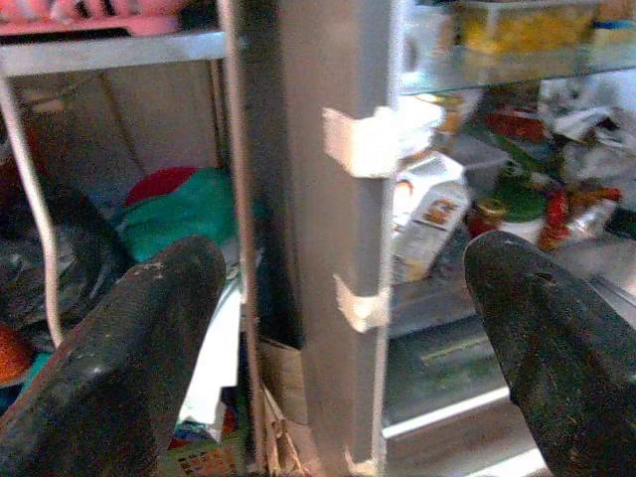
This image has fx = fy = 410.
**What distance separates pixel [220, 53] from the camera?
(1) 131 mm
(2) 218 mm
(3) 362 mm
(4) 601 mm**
3

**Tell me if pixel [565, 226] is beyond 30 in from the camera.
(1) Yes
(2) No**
2

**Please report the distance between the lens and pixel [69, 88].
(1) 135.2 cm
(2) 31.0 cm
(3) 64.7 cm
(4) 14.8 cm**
3

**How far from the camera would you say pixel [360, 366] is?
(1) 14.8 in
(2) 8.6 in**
1

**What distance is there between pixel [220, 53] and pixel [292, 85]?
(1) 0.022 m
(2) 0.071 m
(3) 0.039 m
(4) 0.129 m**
2

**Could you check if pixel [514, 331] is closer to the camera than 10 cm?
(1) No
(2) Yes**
2

